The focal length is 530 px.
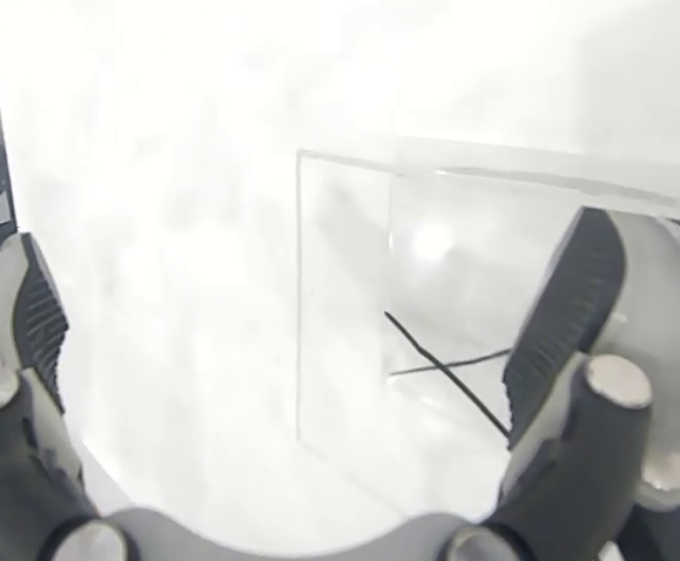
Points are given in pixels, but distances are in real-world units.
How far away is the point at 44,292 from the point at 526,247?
0.117 m

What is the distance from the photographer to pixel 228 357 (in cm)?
25.6

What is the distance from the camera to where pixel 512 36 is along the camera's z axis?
0.127m

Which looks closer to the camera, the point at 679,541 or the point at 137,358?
the point at 679,541

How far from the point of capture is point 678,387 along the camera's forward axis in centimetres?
8.1

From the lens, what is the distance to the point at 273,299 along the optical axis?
0.221 metres

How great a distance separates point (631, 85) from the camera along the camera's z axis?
0.116m

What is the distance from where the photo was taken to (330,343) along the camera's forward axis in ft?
0.668

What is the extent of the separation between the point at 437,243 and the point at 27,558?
124mm

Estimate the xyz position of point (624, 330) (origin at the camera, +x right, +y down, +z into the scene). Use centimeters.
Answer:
(4.2, 0.6, 8.4)

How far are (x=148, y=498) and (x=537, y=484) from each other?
1.172 feet

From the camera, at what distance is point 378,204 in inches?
6.71

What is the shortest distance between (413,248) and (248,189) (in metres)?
0.081

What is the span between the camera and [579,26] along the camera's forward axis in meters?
0.117

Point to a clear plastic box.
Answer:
(352,279)

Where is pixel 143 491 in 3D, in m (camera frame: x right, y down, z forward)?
(-0.137, 0.139, 0.372)

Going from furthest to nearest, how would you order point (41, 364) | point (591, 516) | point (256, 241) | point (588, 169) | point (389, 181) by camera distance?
point (256, 241)
point (389, 181)
point (588, 169)
point (41, 364)
point (591, 516)
